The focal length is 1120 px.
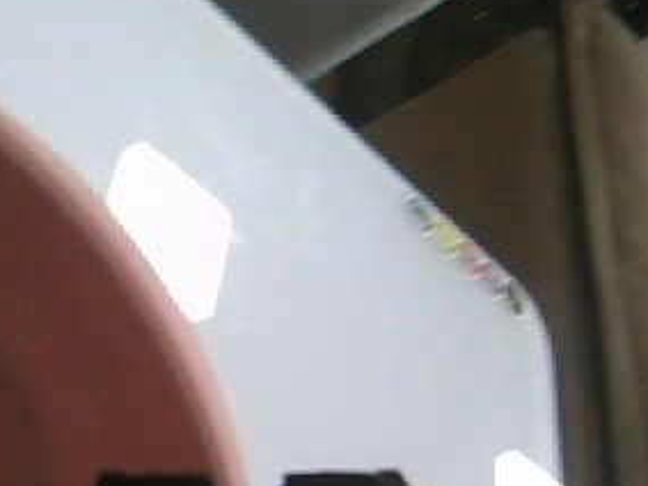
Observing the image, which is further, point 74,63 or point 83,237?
point 74,63

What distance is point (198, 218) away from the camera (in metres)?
0.568

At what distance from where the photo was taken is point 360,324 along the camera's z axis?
2.130 feet

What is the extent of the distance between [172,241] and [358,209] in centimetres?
17.8

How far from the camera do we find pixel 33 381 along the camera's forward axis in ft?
0.516

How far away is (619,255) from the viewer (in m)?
1.312

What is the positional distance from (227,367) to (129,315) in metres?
0.398

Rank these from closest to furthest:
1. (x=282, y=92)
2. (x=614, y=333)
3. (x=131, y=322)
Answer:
(x=131, y=322) → (x=282, y=92) → (x=614, y=333)

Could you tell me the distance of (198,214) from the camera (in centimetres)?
56.9

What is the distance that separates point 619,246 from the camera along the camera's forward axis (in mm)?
1323

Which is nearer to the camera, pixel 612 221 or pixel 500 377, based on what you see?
pixel 500 377

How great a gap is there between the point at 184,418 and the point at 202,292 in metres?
0.405

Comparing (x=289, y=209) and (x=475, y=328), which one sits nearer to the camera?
(x=289, y=209)

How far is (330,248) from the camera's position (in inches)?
25.76

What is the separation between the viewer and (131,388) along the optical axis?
0.487ft

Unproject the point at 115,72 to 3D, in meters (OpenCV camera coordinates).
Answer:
(-0.105, -0.086, 0.562)

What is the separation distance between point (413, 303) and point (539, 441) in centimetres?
14.3

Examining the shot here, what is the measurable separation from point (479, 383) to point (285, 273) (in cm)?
18.7

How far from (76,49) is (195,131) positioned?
8.2 cm

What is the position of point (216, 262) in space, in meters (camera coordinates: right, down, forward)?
(-0.054, 0.010, 0.566)

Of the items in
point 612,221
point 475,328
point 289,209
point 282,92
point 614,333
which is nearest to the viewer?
point 289,209

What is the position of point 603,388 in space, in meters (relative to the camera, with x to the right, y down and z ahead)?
(0.291, 0.152, 1.212)

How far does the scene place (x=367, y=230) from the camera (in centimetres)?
69.4
